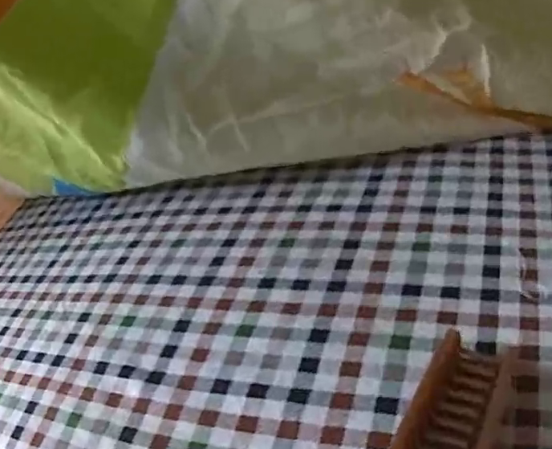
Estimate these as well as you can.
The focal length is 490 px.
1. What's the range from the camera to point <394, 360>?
14.8 cm.
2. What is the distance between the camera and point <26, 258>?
27.5 cm.
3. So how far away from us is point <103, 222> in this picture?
27.5 cm.
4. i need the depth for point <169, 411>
15.6 cm.
